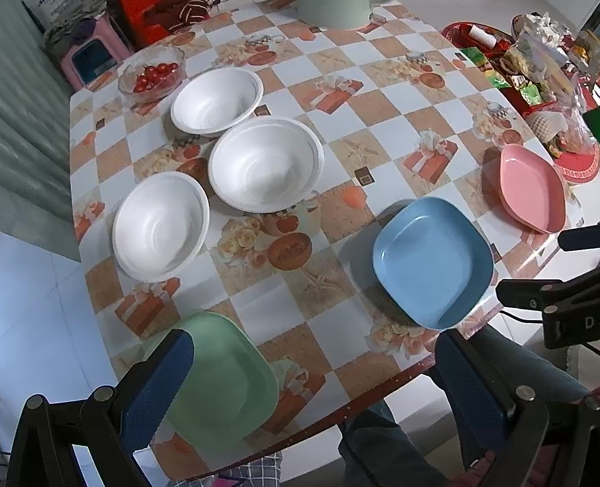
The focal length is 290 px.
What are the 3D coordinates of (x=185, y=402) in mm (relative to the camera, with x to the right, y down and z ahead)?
(-140, 188, 286)

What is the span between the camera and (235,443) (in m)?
0.269

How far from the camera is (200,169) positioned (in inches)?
14.70

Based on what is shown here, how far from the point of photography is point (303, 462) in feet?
2.595

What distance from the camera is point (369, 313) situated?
312mm

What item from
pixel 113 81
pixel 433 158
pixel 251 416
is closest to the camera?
pixel 251 416

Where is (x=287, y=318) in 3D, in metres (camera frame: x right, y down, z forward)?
(-0.015, 0.084, 0.314)

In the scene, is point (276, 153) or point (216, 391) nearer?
point (216, 391)

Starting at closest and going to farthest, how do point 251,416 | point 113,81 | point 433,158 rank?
point 251,416
point 433,158
point 113,81

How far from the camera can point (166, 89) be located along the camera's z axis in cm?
40.5

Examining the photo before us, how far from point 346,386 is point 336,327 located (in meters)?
0.068

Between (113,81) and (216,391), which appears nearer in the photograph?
(216,391)

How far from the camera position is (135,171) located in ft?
1.250

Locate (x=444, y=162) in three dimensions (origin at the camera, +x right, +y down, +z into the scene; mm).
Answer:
(203, -116, 360)

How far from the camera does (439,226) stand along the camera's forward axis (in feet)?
1.088

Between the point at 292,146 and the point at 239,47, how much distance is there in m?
0.286

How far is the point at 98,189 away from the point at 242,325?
324mm

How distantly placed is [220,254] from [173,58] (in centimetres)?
40.2

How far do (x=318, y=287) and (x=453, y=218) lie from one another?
0.622ft

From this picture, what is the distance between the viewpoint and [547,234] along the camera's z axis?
31.9 cm

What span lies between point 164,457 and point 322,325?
280mm

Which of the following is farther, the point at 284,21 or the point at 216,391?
the point at 284,21

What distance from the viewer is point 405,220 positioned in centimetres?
33.0
